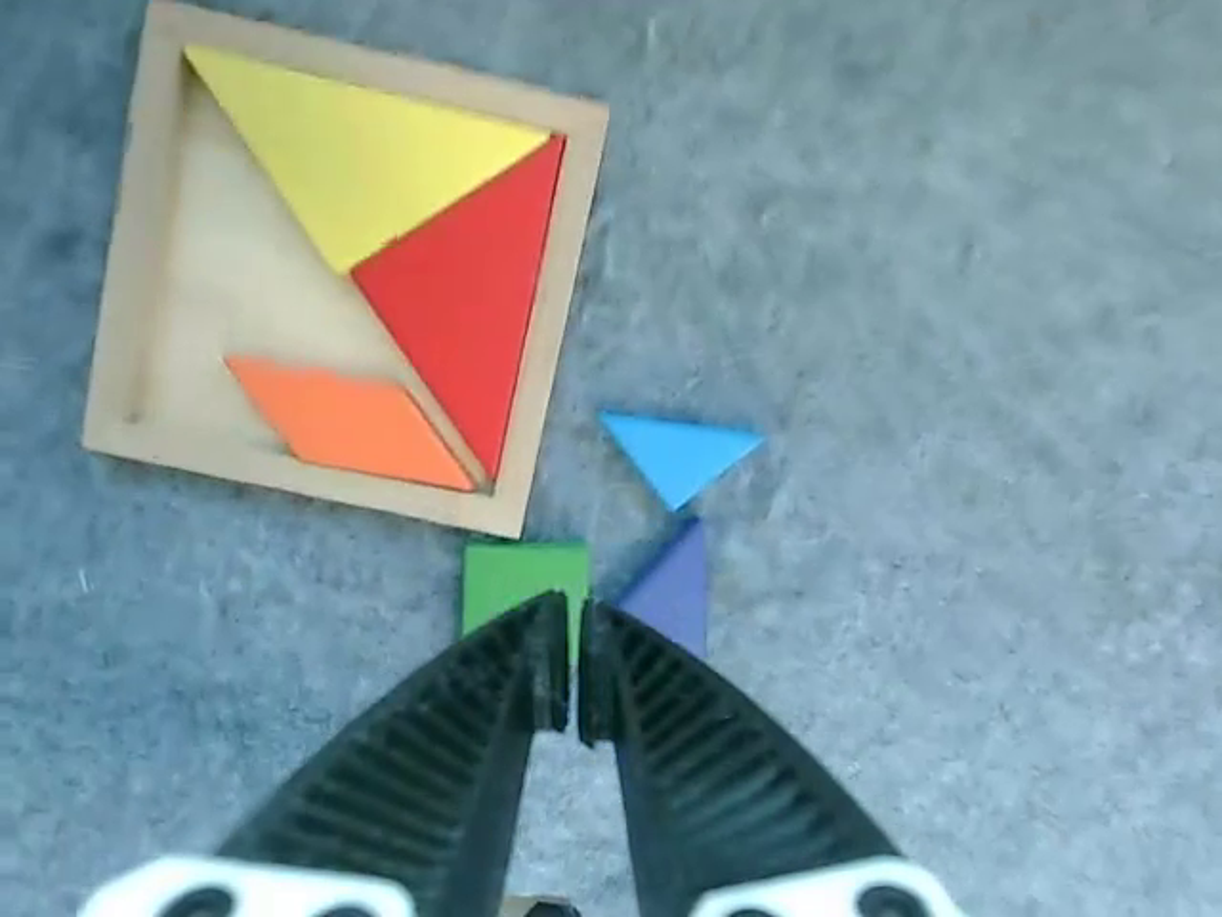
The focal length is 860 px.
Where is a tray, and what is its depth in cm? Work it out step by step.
Position in the image: (126, 268)
Opposite edges: (112, 222), (566, 318)
Span in the image = sqrt((566 - 112)**2 + (318 - 222)**2) = 464 px
Physical span ~ 12.1 cm
Distance = focal length * physical span / span in the image = 860 * 12.1 / 464 = 22.4 cm
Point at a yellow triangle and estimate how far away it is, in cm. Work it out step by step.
Position in the image: (356, 153)
Opposite edges: (324, 258), (366, 89)
Span in the image = sqrt((366 - 324)**2 + (258 - 89)**2) = 174 px
Physical span ~ 4.5 cm
Distance = focal length * physical span / span in the image = 860 * 4.5 / 174 = 22.2 cm
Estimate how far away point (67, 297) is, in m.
0.235
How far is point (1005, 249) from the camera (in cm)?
24.8
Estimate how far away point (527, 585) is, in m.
0.243
